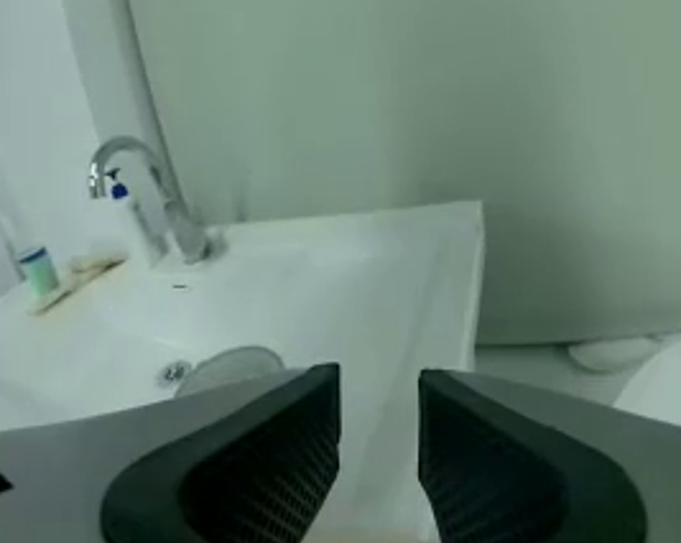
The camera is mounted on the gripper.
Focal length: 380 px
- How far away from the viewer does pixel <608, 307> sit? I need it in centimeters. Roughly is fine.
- That's 64 centimeters.
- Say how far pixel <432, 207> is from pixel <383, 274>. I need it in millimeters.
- approx 117 millimeters
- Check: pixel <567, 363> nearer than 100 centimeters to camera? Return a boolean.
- True
